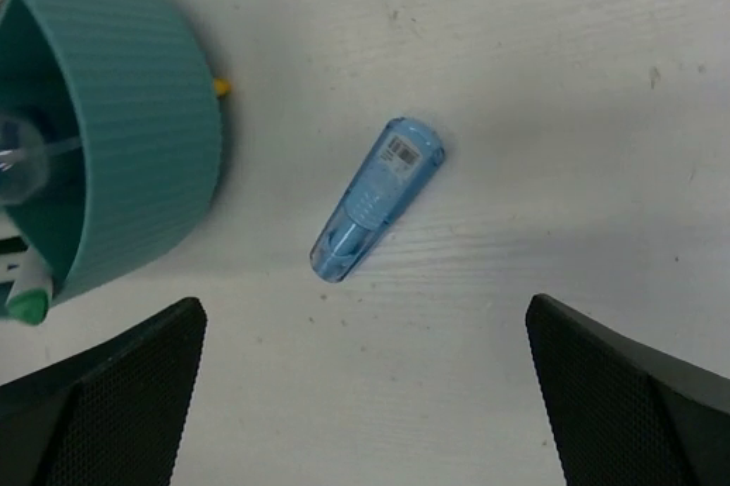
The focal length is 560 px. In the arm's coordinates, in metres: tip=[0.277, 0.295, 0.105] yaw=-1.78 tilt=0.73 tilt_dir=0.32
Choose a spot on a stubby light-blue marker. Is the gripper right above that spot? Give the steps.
Stubby light-blue marker: at (406, 155)
Where the gripper would land: (464, 220)
Gap right in the image ≈ -0.021 m
Gap up in the image ≈ 0.028 m
Image right, in the arm's axes = (cos(yaw), sin(yaw)) = (cos(-1.78), sin(-1.78)) = (-0.208, -0.978)
Image up, in the arm's axes = (-sin(yaw), cos(yaw)) = (0.978, -0.208)
Move = gap right × image right + gap up × image up = -0.021 × (-0.208, -0.978) + 0.028 × (0.978, -0.208) = (0.032, 0.015) m
New position = tip + move = (0.277, 0.295) + (0.032, 0.015) = (0.309, 0.310) m
Length of the move = √(0.032² + 0.015²) = 0.035 m
Lined up (within 0.02 m)? 0.035 ≥ 0.02, so no
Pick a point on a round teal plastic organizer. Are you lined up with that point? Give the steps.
Round teal plastic organizer: at (86, 45)
Where the gripper would land: (464, 220)
Gap right in the image ≈ -0.109 m
Gap up in the image ≈ 0.069 m
Image right, in the arm's axes = (cos(yaw), sin(yaw)) = (cos(-1.78), sin(-1.78)) = (-0.208, -0.978)
Image up, in the arm's axes = (-sin(yaw), cos(yaw)) = (0.978, -0.208)
Move = gap right × image right + gap up × image up = -0.109 × (-0.208, -0.978) + 0.069 × (0.978, -0.208) = (0.090, 0.092) m
New position = tip + move = (0.277, 0.295) + (0.090, 0.092) = (0.367, 0.387) m
Length of the move = √(0.090² + 0.092²) = 0.129 m
Lined up (within 0.02 m)? 0.129 ≥ 0.02, so no
